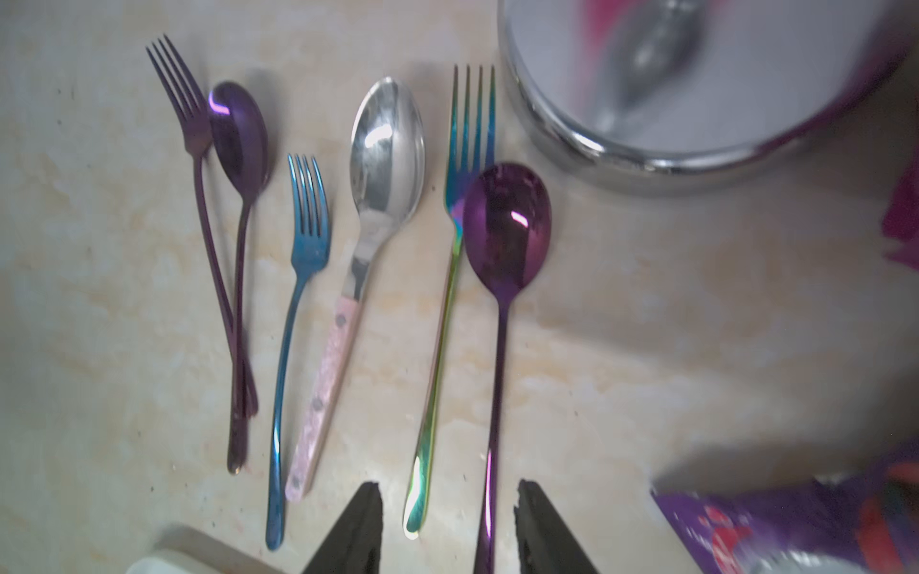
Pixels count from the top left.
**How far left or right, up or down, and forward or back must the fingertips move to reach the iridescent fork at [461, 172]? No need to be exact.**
left 0 centimeters; up 7 centimeters; forward 11 centimeters

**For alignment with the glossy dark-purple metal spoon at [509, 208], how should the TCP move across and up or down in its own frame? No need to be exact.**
right 2 centimeters; up 6 centimeters

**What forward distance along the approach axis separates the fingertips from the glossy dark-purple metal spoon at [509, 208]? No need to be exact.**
7 centimeters

